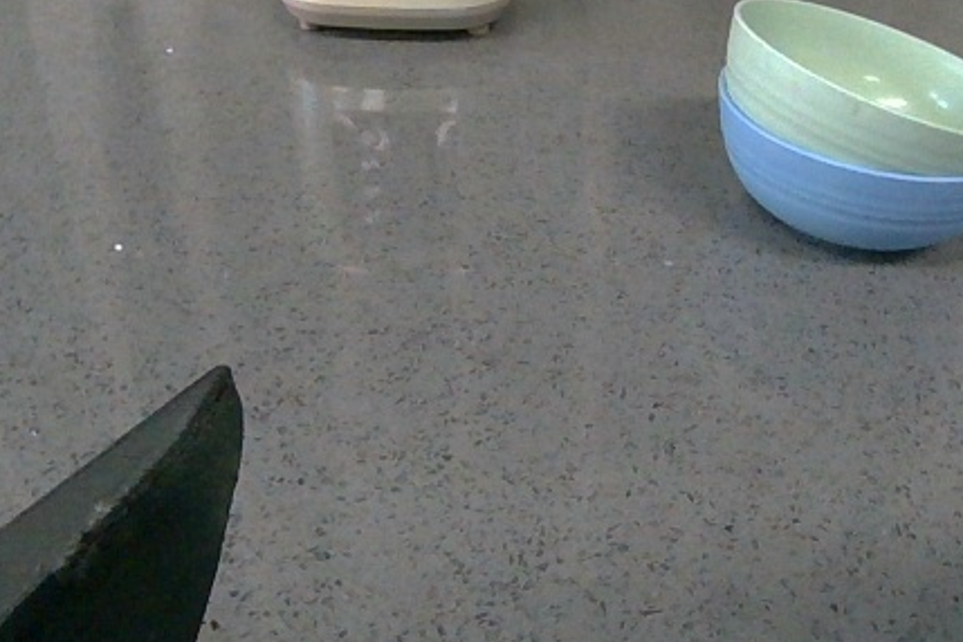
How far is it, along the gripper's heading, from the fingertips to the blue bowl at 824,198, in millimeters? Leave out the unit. 232
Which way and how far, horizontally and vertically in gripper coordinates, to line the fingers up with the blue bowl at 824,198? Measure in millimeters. 111 right, then 103 down
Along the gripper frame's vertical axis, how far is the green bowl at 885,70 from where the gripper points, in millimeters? 88 down
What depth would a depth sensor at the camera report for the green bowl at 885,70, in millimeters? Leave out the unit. 436
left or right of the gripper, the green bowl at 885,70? right
